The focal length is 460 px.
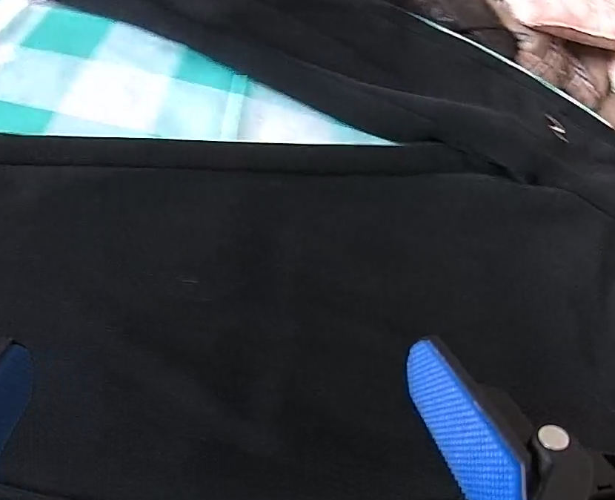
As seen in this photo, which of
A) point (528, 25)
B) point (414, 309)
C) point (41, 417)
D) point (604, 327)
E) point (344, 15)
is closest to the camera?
point (41, 417)

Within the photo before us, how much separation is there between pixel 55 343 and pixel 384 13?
1.443 ft

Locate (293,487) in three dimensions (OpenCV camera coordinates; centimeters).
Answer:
(-0.2, 9.5, 16.4)

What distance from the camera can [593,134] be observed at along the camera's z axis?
1.620 feet

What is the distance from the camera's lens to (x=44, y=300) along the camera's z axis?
6.45 inches

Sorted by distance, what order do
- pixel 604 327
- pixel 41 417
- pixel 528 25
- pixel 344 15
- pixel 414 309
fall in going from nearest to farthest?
pixel 41 417 → pixel 414 309 → pixel 604 327 → pixel 344 15 → pixel 528 25

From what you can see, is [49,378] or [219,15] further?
[219,15]

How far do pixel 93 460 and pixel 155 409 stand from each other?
0.03 metres

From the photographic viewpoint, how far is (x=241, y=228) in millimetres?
221

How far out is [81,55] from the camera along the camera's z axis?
0.855 ft

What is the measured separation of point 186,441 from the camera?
0.521 ft

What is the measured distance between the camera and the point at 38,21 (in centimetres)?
26.6

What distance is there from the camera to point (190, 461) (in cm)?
15.5

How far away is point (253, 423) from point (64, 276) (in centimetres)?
10.0

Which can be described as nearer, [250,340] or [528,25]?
[250,340]

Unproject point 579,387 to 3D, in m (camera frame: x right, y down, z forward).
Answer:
(0.186, 0.093, 0.255)

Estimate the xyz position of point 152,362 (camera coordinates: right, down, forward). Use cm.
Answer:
(-6.0, 4.6, 17.0)

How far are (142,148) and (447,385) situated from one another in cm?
19.0

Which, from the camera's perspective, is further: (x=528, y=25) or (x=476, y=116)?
(x=528, y=25)

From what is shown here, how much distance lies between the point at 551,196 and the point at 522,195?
0.04m

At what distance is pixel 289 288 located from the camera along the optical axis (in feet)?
0.70

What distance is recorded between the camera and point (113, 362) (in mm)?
164

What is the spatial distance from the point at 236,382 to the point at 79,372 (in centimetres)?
6.3
